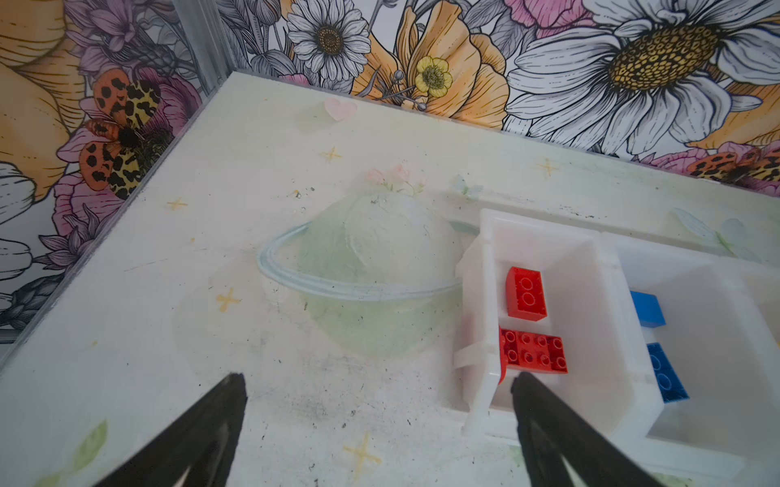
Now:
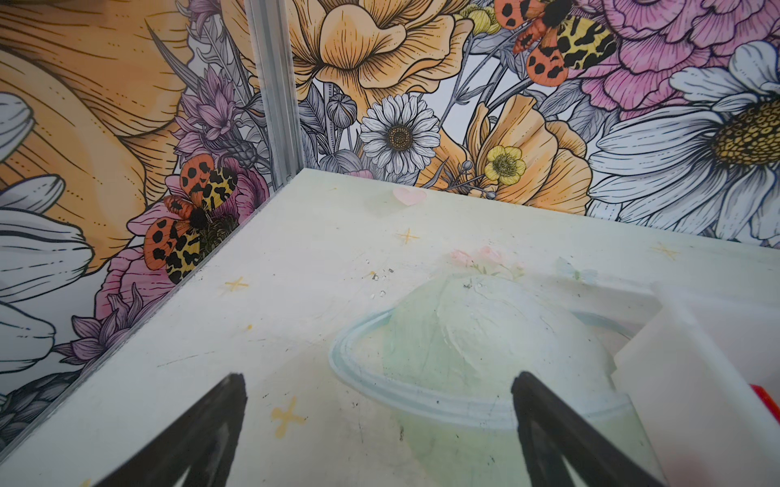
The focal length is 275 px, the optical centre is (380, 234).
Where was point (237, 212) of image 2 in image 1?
[169, 125]
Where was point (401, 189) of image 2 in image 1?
[333, 100]
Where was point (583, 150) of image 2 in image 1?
[502, 66]
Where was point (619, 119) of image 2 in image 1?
[536, 37]
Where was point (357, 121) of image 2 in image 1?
[283, 17]
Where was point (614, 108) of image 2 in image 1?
[532, 25]
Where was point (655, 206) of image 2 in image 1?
[558, 123]
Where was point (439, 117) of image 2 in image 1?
[367, 20]
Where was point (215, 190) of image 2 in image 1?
[137, 106]
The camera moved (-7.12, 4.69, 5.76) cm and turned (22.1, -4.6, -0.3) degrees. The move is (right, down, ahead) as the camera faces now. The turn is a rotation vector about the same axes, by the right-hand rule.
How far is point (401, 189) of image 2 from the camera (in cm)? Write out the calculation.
Same point in image 1: (333, 100)
Lens distortion: small, but non-square pixels can throw off triangulation
Estimated depth ≈ 43.2 cm
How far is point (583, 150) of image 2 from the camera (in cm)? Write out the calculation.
Same point in image 1: (502, 66)
Lens distortion: small, but non-square pixels can throw off triangulation
Estimated depth ≈ 38.4 cm
